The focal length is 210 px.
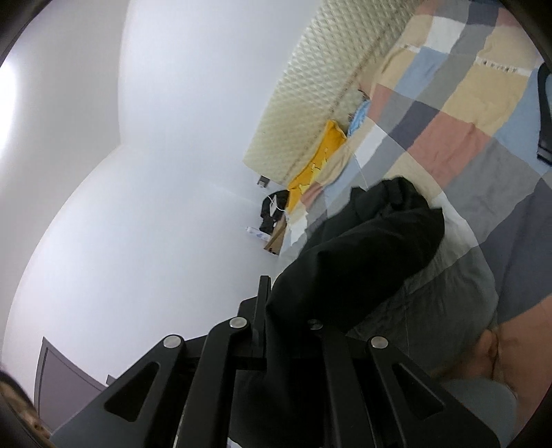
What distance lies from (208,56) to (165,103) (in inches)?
23.01

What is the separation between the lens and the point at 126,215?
1.49 meters

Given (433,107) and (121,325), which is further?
(121,325)

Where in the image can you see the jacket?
[365,248]

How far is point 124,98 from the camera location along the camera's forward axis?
1331 mm

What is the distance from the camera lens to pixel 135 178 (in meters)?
1.69

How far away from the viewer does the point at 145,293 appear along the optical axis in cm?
128.1

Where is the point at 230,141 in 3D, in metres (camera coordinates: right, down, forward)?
(-0.341, -0.691, 1.591)

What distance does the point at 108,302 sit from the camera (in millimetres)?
1111

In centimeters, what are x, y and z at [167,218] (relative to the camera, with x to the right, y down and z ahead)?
(-90.0, -7.9, 165.0)

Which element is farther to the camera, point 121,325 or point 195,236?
point 195,236

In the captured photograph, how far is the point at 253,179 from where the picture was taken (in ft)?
6.11

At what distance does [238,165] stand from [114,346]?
1765 mm

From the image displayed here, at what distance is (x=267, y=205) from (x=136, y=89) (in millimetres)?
1675

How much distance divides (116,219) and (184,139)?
0.92m

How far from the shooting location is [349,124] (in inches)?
44.16

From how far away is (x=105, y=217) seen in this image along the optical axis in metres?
1.39

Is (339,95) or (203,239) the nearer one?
(339,95)
